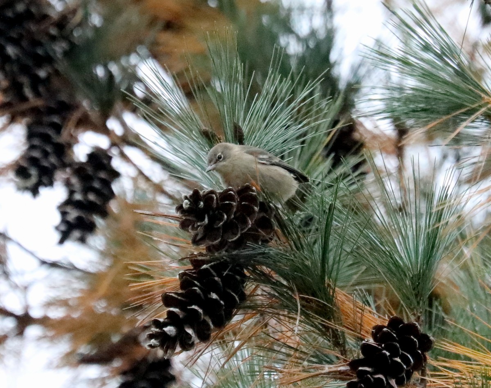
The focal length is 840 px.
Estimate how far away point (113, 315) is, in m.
1.191
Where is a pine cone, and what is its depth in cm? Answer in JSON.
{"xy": [199, 305], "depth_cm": 73.0}
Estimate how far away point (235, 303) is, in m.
0.751
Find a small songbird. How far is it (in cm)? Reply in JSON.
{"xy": [254, 169], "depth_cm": 98.2}
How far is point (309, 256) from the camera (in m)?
0.743
